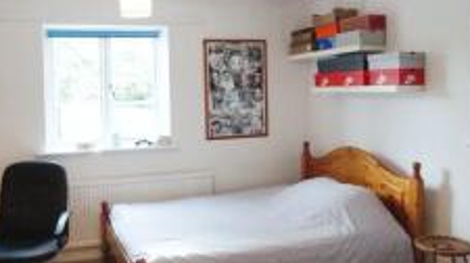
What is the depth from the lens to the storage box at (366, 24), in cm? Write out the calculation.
Edges: (339, 23), (386, 21)
Actual size across the line of sight ≈ 37.2 cm
Size in pixels = √((386 - 339)² + (23 - 21)²) = 47 px
Focal length ≈ 410 px
Depth = focal length × actual size / size in pixels = 410 × 37.2 / 47 = 324.5 cm
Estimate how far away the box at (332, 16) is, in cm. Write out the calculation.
Edges: (311, 23), (357, 8)
Actual size across the line of sight ≈ 41.0 cm
Size in pixels = √((357 - 311)² + (23 - 8)²) = 48 px
Depth = focal length × actual size / size in pixels = 410 × 41.0 / 48 = 350.2 cm
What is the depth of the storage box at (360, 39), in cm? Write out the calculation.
Edges: (335, 39), (386, 39)
Actual size across the line of sight ≈ 40.7 cm
Size in pixels = 386 - 335 = 51 px
Depth = focal length × actual size / size in pixels = 410 × 40.7 / 51 = 327.2 cm
